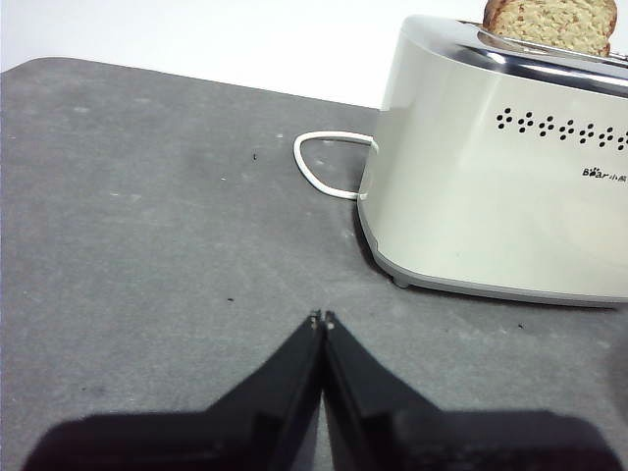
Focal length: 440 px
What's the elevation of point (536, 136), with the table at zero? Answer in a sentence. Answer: Its height is 0.141 m.
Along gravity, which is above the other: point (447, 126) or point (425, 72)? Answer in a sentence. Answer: It's point (425, 72).
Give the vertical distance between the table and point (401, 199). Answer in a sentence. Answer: Its height is 0.073 m.
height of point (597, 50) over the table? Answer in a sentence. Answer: It's 0.187 m up.
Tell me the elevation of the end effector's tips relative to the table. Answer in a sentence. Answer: The drop is 0.118 m.
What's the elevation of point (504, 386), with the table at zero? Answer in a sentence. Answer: It's 0.000 m up.
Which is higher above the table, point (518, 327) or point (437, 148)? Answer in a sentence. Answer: Point (437, 148) is higher.
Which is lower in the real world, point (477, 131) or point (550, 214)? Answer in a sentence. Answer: It's point (550, 214).
